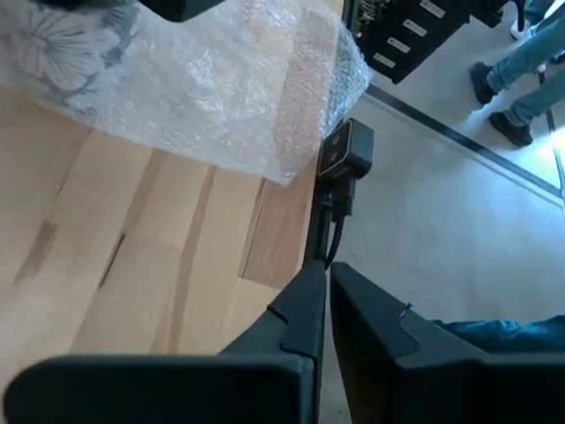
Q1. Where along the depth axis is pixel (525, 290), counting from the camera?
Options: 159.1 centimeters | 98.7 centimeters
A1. 159.1 centimeters

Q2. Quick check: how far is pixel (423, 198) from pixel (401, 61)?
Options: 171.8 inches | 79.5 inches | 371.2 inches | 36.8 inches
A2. 36.8 inches

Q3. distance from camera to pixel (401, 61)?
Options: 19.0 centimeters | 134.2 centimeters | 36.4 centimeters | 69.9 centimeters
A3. 69.9 centimeters

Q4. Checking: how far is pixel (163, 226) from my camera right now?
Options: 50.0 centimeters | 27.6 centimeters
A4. 27.6 centimeters

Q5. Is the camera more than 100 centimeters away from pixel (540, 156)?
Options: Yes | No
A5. Yes

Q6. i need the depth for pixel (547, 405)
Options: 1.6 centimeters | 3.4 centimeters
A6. 3.4 centimeters

